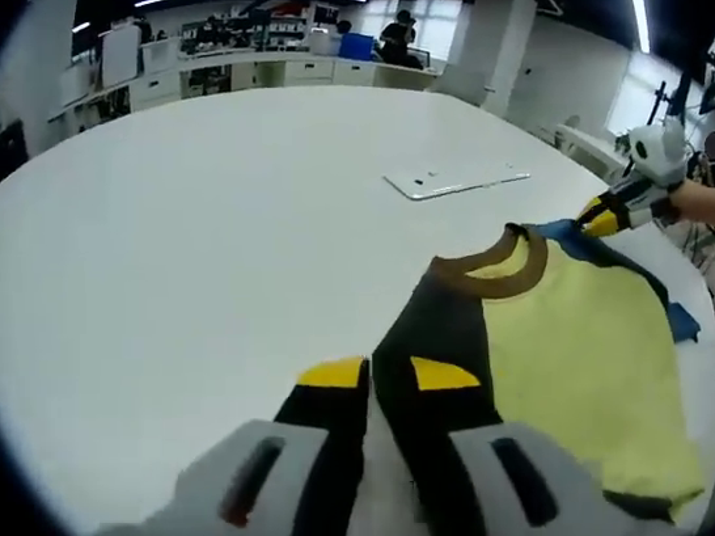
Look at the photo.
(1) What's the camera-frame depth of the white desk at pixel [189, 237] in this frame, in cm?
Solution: Approximately 20.3 cm.
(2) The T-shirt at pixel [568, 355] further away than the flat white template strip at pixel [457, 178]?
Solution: No
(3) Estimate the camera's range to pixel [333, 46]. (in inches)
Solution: Close to 77.4 in.
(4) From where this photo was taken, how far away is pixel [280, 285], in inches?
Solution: Close to 7.3 in.
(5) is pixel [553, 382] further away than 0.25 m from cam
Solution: No
